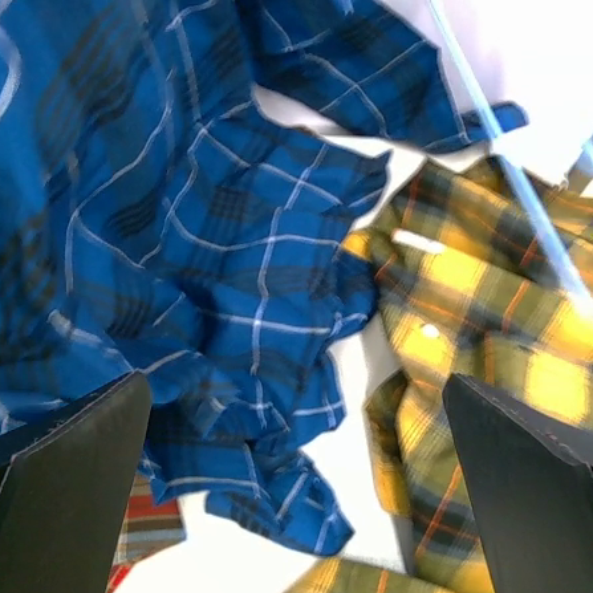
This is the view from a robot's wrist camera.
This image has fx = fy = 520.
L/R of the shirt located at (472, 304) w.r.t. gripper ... right
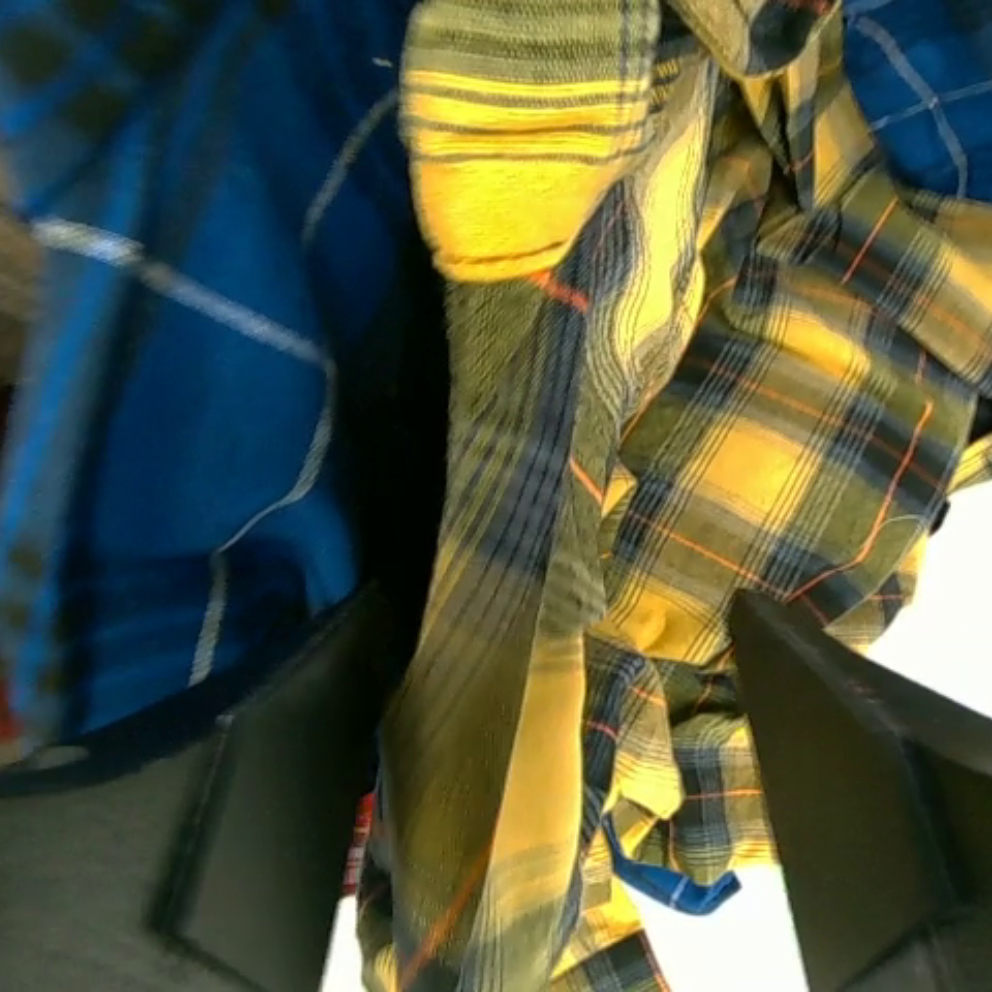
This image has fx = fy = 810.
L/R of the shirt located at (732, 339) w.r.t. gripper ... right
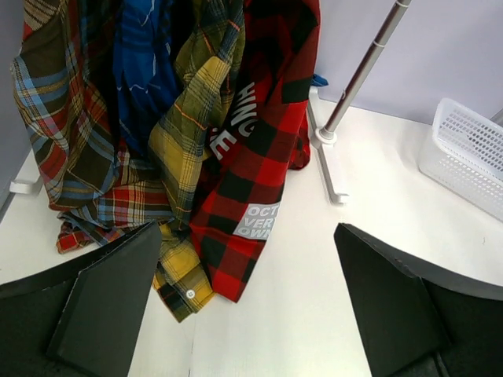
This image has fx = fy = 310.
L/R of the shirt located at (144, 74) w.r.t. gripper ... left
